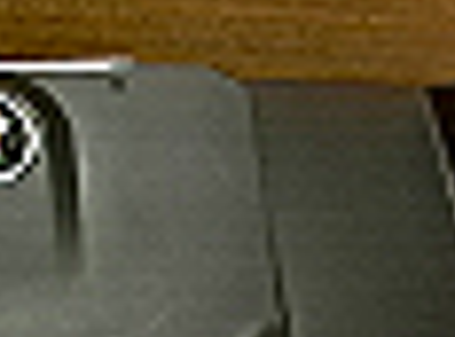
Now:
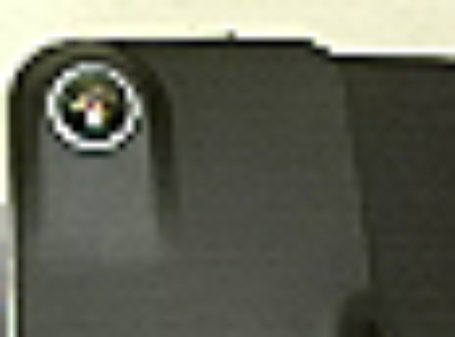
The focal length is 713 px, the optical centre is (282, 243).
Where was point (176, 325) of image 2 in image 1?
out of view
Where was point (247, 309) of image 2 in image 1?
out of view
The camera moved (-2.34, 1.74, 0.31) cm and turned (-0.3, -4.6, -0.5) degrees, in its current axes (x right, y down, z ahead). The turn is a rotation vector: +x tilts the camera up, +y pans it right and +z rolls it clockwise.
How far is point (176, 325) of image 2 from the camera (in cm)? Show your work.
Match in image 1: out of view, so can't triangulate
Estimated depth ≈ 43.4 cm
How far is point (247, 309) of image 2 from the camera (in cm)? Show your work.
Match in image 1: out of view, so can't triangulate
Estimated depth ≈ 44.6 cm
